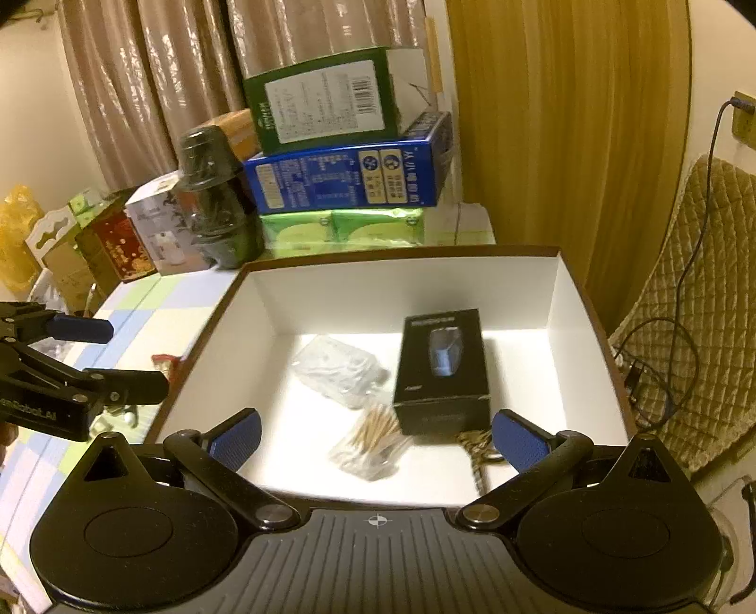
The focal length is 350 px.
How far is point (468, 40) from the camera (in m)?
0.422
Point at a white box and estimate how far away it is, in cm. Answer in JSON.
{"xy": [552, 370], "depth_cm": 34.2}
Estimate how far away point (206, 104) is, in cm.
121.2
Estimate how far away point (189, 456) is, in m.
0.075
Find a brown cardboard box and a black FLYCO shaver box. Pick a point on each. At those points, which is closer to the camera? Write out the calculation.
Brown cardboard box: pixel (237, 124), depth ~ 46.7 cm
Black FLYCO shaver box: pixel (442, 395), depth ~ 27.0 cm
Comparison: 27.0 < 46.7
Closer to the camera: black FLYCO shaver box
